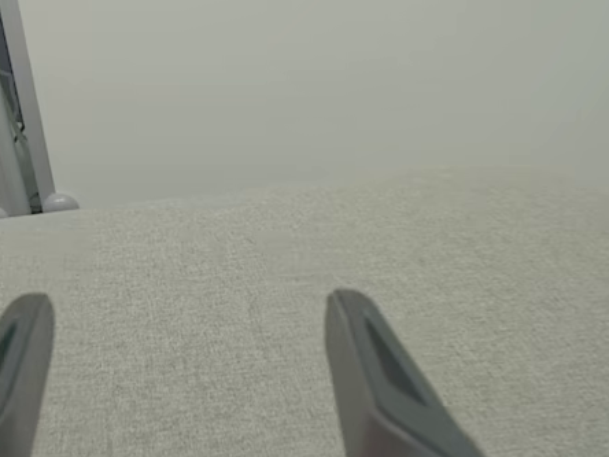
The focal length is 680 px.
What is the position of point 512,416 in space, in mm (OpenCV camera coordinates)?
(72, 67, 254)

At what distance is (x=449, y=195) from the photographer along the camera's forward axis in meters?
0.425

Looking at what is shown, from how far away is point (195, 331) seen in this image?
288 mm

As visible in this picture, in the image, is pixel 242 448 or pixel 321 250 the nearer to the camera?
pixel 242 448

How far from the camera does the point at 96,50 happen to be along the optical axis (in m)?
0.643

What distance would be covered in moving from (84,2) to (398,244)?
423 millimetres

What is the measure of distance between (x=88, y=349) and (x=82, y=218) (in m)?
0.141

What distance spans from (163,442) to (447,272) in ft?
0.558

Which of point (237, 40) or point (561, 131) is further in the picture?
point (561, 131)

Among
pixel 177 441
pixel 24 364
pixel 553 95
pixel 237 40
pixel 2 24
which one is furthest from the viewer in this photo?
pixel 553 95

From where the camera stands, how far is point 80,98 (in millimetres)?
661

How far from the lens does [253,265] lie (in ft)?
1.120

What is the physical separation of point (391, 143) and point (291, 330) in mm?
503

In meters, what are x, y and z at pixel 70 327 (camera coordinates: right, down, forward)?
(-0.103, 0.044, 0.286)

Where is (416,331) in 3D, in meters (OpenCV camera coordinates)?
(0.045, 0.043, 0.296)

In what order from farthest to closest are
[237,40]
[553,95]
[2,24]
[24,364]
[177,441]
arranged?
[553,95], [237,40], [2,24], [177,441], [24,364]

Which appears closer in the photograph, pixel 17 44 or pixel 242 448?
pixel 242 448

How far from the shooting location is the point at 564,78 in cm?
78.0

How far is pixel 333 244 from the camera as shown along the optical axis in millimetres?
364

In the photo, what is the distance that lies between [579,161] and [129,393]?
0.705m

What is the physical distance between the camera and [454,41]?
2.393 feet

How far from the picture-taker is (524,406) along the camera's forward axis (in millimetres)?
260

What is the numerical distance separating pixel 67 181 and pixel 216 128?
0.170 meters
